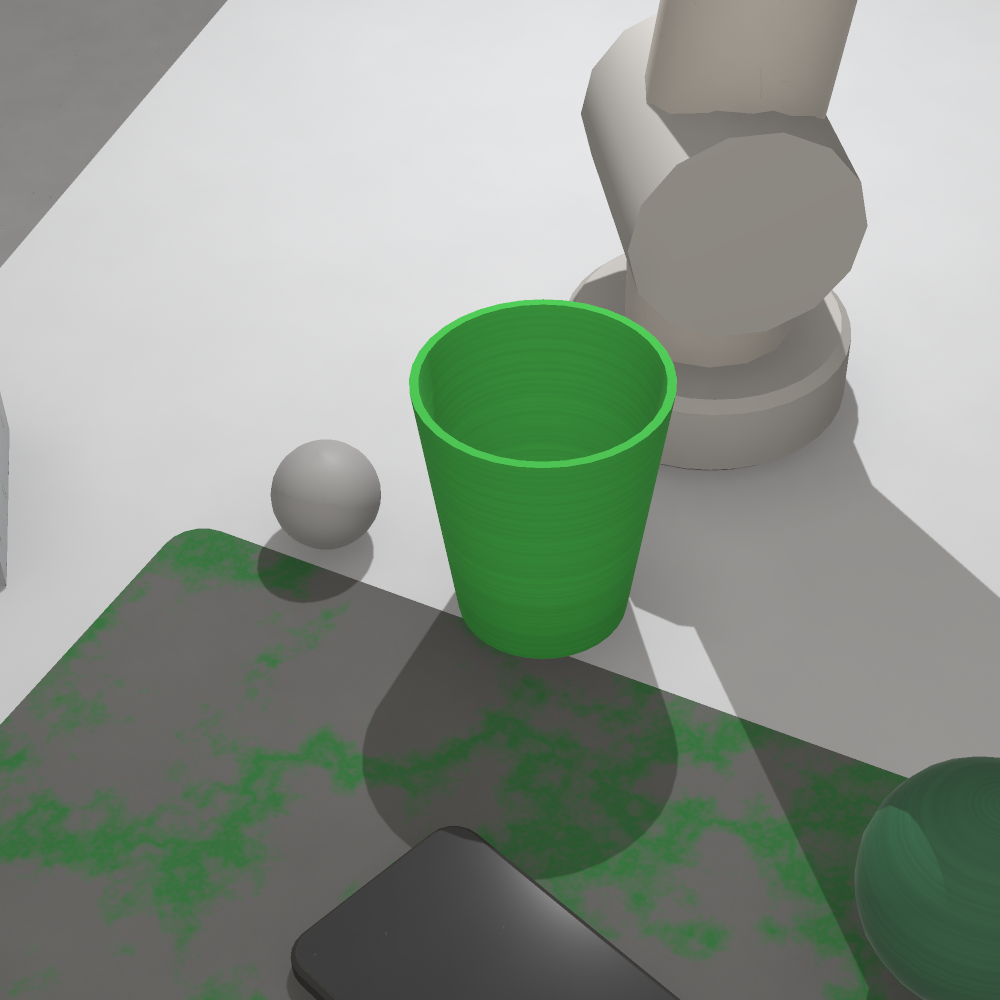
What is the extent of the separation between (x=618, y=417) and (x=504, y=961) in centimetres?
19.3

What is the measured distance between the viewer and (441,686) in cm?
65.4

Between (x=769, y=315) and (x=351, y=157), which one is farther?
(x=351, y=157)

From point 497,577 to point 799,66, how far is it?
19.8 cm

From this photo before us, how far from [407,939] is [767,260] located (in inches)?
10.60

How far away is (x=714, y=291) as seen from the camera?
2.240 ft

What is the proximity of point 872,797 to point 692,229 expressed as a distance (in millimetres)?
202

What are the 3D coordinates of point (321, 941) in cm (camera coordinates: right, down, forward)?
(-5.3, 13.1, 56.9)

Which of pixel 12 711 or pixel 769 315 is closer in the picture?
pixel 12 711

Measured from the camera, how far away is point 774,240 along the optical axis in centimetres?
67.2

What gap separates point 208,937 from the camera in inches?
22.84

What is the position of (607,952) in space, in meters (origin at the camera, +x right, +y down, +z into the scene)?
(0.032, 0.133, 0.564)

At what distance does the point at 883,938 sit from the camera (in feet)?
1.746

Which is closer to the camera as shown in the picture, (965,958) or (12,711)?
(965,958)

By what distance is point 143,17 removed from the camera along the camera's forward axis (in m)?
2.556

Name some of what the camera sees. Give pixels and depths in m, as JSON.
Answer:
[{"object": "cup", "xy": [547, 518], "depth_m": 0.604}]

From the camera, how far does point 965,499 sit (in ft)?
2.361

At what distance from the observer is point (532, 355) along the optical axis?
2.159 ft
